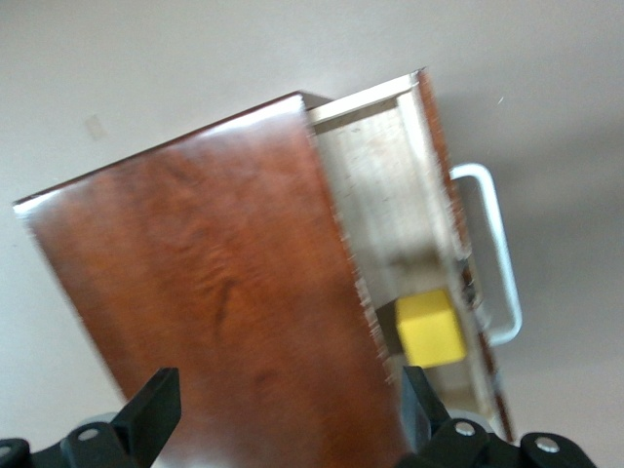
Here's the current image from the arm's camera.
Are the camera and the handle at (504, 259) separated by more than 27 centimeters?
yes
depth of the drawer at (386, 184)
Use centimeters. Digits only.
33.0
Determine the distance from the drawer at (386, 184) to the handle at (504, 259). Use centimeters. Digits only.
23.5
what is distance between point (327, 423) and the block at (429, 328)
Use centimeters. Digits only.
12.3
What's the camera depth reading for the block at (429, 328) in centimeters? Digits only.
32.1
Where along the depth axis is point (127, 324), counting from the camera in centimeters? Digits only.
33.2
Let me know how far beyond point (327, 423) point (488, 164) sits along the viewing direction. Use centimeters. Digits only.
10.7
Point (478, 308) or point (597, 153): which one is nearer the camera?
point (478, 308)
